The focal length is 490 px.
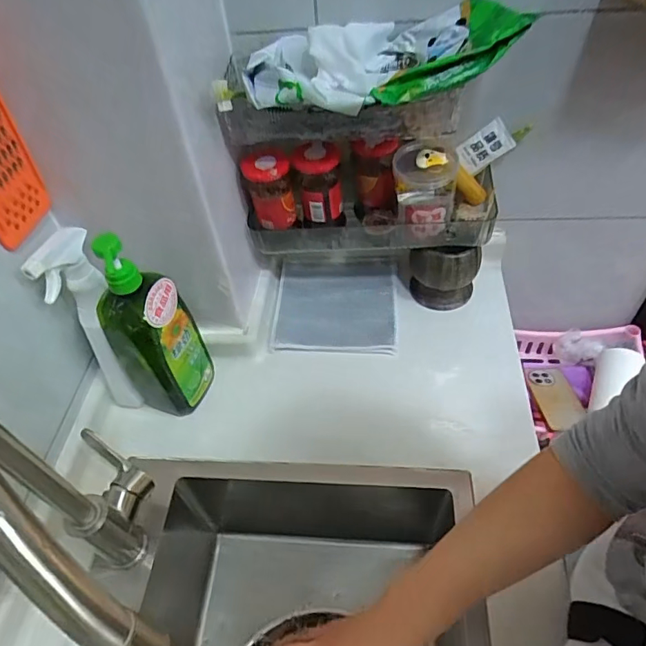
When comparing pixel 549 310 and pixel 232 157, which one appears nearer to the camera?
pixel 232 157

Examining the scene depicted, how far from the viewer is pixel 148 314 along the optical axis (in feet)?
1.809

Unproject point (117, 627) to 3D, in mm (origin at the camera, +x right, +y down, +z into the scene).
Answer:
(-104, 154, 248)

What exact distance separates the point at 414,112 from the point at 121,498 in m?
0.547

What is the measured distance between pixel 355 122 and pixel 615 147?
1.299 ft

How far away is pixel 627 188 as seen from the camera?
2.434 feet

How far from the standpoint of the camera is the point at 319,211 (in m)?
0.705

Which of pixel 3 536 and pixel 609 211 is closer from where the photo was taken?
pixel 3 536

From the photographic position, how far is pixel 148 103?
46.6 centimetres

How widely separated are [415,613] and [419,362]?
1.286 ft

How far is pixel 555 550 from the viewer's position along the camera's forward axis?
393mm

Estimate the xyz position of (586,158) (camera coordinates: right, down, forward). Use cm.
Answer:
(38.4, -24.0, 71.3)

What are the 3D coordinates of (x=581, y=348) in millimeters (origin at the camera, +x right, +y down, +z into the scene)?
(507, 49, 960)

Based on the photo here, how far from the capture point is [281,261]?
852mm

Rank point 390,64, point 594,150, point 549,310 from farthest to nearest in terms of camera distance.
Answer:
1. point 549,310
2. point 594,150
3. point 390,64

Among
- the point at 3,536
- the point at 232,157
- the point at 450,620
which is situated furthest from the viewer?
the point at 232,157

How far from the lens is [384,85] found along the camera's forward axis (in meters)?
0.526

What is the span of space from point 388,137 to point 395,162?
3.8 centimetres

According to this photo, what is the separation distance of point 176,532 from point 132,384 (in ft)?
0.780

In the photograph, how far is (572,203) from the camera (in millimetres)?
764

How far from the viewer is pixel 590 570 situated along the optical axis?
16.69 inches

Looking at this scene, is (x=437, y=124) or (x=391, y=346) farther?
(x=391, y=346)

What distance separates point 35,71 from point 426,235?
0.492 meters
